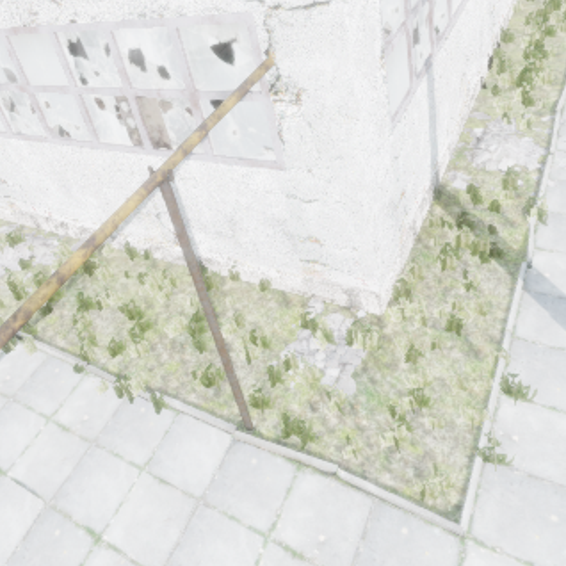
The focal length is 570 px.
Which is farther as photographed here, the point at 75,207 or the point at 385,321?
the point at 75,207

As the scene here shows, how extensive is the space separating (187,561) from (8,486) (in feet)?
9.85

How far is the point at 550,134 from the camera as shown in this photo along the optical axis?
41.6ft

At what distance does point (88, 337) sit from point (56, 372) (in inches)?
32.3

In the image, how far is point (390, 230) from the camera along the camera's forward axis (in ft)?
31.3

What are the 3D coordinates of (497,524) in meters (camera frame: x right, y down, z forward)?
(2.30, 2.59, 7.63)

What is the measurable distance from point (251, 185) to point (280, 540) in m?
4.79

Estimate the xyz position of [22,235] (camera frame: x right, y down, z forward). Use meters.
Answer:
(-6.43, -1.13, 13.23)

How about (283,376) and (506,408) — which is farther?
(283,376)

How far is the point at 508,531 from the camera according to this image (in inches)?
298

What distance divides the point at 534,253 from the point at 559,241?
0.51 meters

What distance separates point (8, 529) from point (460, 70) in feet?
38.1

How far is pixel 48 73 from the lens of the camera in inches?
659

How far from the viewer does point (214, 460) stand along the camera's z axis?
8.52 meters

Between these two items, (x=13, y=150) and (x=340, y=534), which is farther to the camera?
(x=13, y=150)

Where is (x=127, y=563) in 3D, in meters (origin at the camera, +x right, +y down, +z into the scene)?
(-2.03, 3.44, 7.76)

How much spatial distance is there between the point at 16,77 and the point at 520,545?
18.3m

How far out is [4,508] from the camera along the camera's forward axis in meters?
8.38

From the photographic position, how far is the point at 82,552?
25.9 feet

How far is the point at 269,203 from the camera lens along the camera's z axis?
918 centimetres

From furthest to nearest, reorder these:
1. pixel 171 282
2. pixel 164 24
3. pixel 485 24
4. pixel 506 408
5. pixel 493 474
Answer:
pixel 485 24 > pixel 171 282 > pixel 506 408 > pixel 493 474 > pixel 164 24

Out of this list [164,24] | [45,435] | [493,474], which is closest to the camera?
[164,24]

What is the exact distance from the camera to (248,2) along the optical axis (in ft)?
22.0
